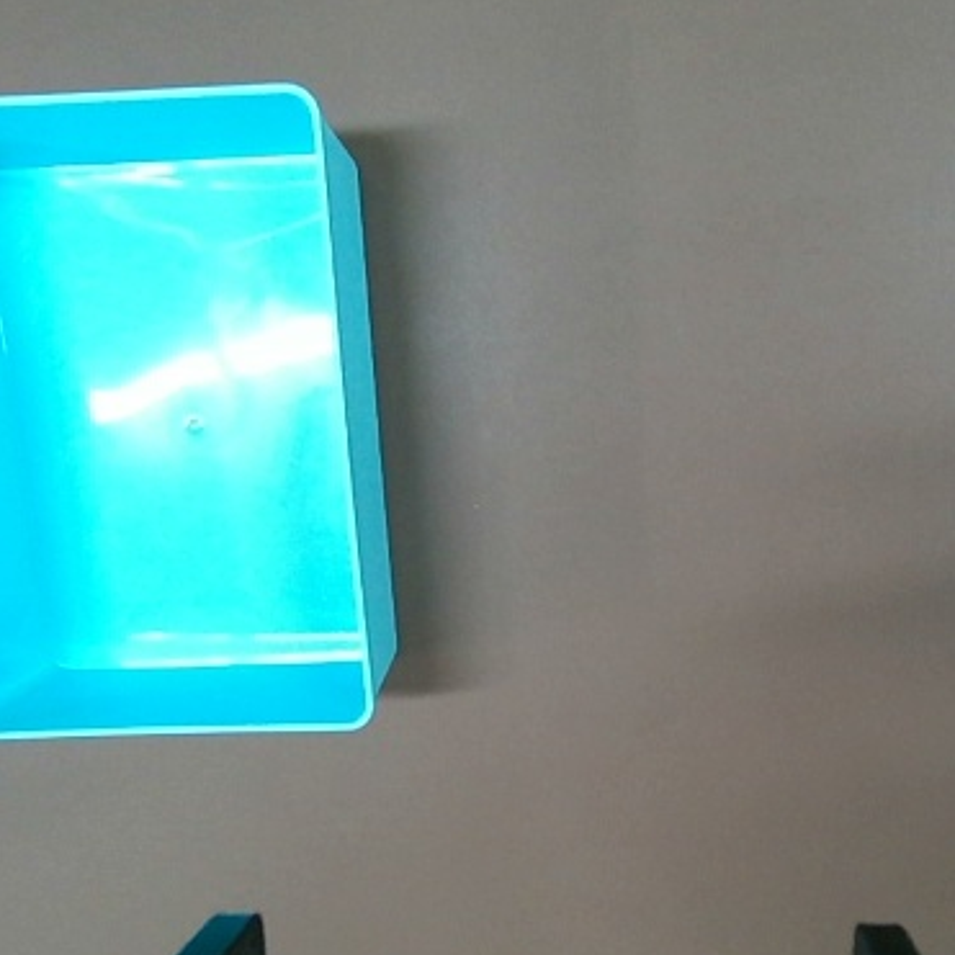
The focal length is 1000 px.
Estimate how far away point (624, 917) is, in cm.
66.7
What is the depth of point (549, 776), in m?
0.645
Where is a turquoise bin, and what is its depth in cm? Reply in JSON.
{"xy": [109, 289], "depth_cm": 58.5}
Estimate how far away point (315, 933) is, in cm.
67.1
